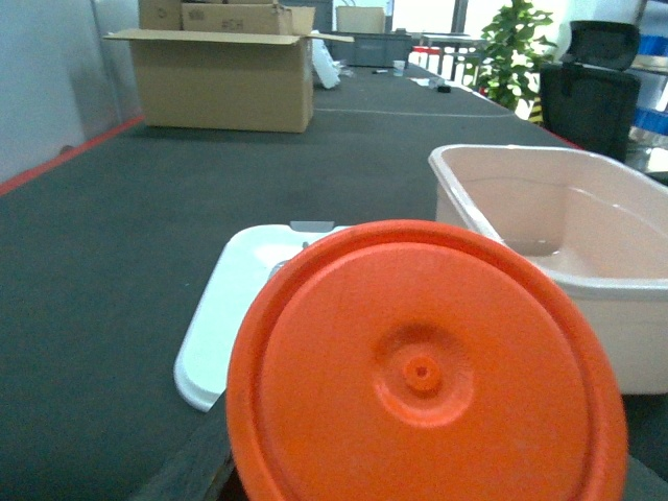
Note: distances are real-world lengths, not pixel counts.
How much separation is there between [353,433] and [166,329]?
435mm

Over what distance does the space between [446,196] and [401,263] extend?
0.429m

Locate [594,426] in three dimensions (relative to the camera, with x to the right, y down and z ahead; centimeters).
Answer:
(3.7, 2.4, 6.2)

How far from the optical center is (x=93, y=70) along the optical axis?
1107mm

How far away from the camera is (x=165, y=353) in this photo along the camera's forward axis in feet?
1.380

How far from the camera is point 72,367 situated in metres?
0.396

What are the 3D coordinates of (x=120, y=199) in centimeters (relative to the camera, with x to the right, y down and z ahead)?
(-39.8, -10.8, 75.0)

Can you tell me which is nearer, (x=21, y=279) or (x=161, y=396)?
(x=161, y=396)

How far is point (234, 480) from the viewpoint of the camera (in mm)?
66

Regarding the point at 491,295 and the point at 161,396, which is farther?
the point at 161,396

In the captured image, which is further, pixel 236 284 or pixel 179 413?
pixel 236 284

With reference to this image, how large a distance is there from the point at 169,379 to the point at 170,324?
0.279 ft

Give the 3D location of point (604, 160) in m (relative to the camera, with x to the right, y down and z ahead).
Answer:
(0.322, -0.124, 0.521)

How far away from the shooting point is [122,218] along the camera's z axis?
2.234 feet

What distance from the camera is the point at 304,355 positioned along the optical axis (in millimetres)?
64

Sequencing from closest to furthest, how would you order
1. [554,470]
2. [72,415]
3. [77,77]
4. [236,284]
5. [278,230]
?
[554,470]
[72,415]
[236,284]
[278,230]
[77,77]

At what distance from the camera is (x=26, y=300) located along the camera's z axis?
48.3cm

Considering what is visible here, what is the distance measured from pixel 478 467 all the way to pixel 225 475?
0.124 feet

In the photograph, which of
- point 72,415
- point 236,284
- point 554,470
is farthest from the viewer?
point 236,284

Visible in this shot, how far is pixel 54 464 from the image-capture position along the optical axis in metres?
0.317

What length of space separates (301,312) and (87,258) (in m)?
0.610

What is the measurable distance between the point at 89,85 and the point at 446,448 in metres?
1.323

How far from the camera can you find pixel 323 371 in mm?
64
